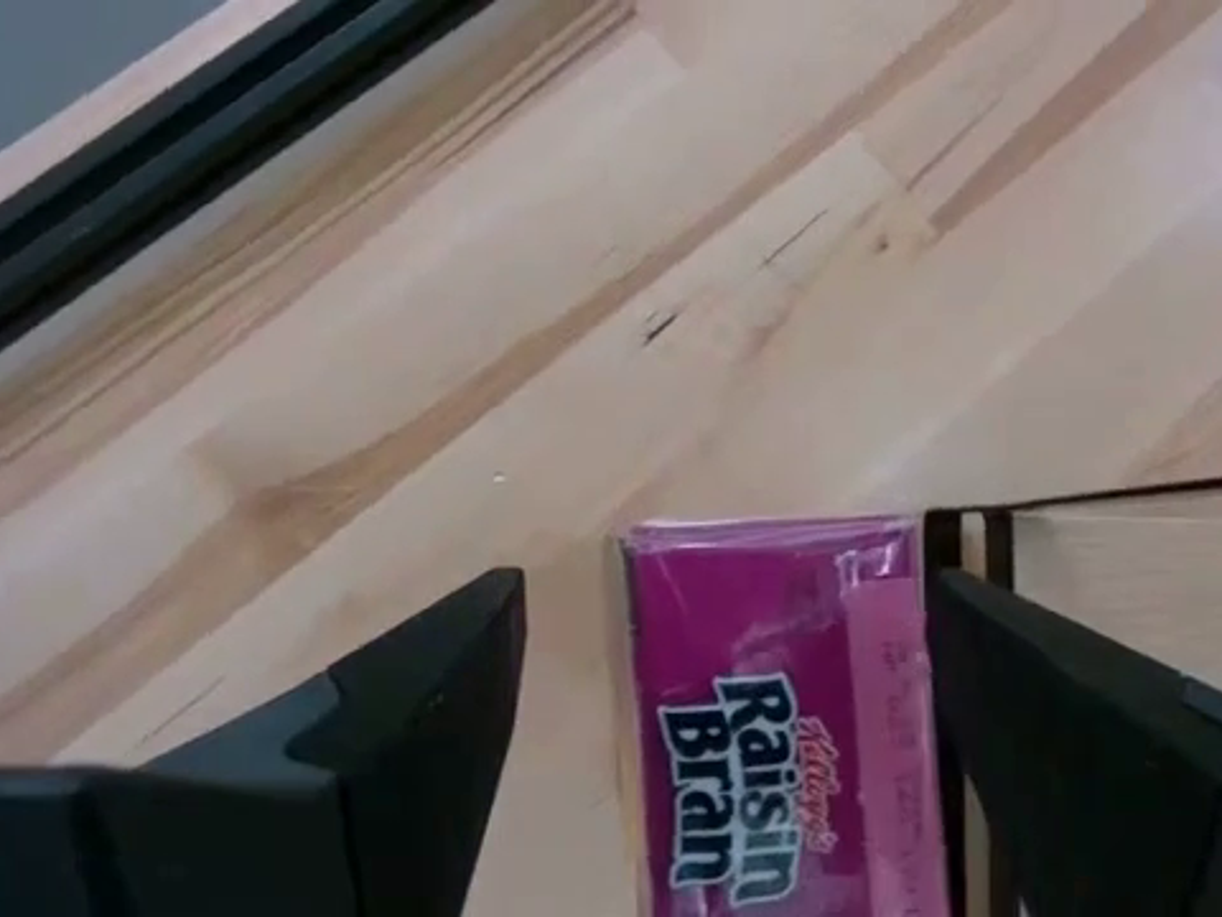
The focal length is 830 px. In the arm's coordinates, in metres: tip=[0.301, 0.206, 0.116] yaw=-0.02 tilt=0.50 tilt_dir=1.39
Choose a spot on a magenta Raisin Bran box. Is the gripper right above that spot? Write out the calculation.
Magenta Raisin Bran box: at (790, 790)
Going straight down, the gripper lands at: (733, 608)
Gap right in the picture: about 0.007 m
Gap up in the picture: about -0.025 m
Picture right, in the arm's axes = (cos(yaw), sin(yaw)) = (cos(-0.02), sin(-0.02)) = (1.000, -0.020)
Picture up, in the arm's axes = (-sin(yaw), cos(yaw)) = (0.020, 1.000)
Move = gap right * picture right + gap up * picture up = 0.007 * (1.000, -0.020) + (-0.025) * (0.020, 1.000) = (0.007, -0.025) m
Target = tip + move = (0.301, 0.206) + (0.007, -0.025) = (0.308, 0.181) m
Length of the move = sqrt(0.007^2 + (-0.025)^2) = 0.026 m
Lined up (within 0.02 m)? 0.026 >= 0.02, so no
